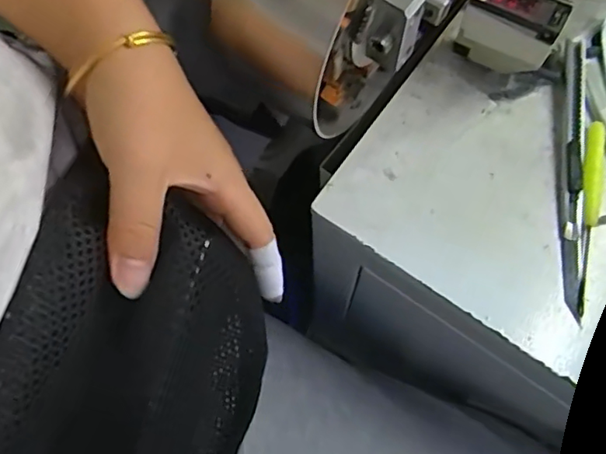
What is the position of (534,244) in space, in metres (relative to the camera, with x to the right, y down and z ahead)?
(0.129, 0.010, 0.318)

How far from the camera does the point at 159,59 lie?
0.25 meters

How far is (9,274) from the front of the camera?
218 mm

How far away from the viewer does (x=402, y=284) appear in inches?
13.50

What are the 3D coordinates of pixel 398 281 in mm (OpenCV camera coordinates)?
(57, 32, 341)

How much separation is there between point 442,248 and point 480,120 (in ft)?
0.28

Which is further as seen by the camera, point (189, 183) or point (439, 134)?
point (439, 134)

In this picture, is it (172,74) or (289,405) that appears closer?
(172,74)

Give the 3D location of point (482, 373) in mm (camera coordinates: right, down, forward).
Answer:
(127, 103, 402)

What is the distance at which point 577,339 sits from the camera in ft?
1.00

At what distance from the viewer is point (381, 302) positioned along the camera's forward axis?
1.304ft

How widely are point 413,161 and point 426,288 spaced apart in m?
0.08

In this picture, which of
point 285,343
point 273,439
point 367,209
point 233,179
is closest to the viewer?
point 233,179

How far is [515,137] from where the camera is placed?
34.3cm

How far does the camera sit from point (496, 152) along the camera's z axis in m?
0.34

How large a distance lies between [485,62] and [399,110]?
5.8 cm

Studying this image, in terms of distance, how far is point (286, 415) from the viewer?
1.252ft

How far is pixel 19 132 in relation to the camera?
0.23 m

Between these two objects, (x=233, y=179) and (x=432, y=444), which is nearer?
(x=233, y=179)

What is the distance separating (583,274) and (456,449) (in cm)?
16.9

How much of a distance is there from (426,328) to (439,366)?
0.08 meters

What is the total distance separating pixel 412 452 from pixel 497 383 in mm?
76

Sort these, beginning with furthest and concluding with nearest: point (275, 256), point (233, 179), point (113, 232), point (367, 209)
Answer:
point (367, 209), point (275, 256), point (233, 179), point (113, 232)
